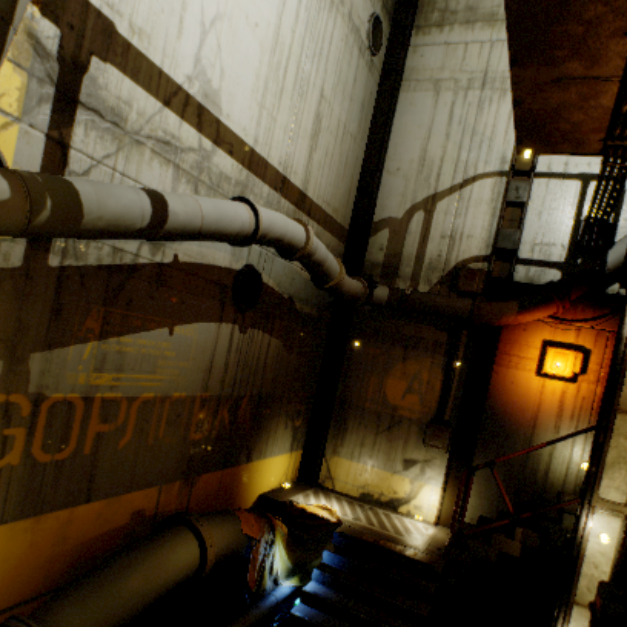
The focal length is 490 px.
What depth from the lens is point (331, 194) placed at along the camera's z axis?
36.2 feet

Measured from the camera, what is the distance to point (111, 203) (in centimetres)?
439

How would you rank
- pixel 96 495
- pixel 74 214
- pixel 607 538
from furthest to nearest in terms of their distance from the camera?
1. pixel 607 538
2. pixel 96 495
3. pixel 74 214

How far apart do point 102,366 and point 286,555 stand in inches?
199

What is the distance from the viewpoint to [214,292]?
7.82 metres

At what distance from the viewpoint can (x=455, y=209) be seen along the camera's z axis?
1139 centimetres

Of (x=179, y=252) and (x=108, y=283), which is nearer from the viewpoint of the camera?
(x=108, y=283)

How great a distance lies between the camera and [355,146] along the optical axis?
1180cm

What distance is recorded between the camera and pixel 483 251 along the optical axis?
36.1 feet

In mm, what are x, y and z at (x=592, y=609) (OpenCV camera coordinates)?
(2363, 2509, 3915)

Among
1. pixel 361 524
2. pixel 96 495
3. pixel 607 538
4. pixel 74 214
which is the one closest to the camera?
pixel 74 214

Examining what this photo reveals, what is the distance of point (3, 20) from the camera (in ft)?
13.7

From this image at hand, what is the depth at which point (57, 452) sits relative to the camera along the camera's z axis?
5.60 meters

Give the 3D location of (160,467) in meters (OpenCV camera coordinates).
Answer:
(-2.30, 2.34, 7.23)

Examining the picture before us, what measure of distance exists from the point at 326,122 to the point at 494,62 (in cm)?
433

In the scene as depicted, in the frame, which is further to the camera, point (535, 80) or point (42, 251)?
point (535, 80)

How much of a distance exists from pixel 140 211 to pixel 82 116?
1572 millimetres

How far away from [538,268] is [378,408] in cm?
461

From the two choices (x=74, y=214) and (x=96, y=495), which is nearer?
(x=74, y=214)

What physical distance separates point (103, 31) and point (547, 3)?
177 inches

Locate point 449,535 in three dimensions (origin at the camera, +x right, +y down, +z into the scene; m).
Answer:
(2.85, 4.66, 9.85)

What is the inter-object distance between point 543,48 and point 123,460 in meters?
7.09

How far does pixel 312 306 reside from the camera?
11.1m
